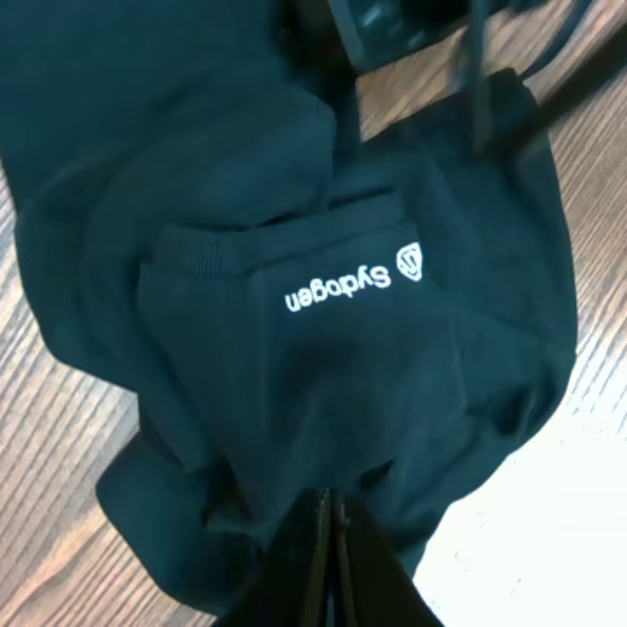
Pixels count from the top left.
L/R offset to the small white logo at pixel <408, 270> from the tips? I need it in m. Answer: 0.036 meters to the right
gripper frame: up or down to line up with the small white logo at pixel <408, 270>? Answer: down
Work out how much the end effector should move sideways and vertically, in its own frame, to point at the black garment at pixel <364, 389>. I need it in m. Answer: 0.014 meters to the right and 0.075 meters down
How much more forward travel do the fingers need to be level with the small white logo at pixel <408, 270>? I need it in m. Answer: 0.186 meters
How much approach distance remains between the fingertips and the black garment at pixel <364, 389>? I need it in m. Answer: 0.152 meters
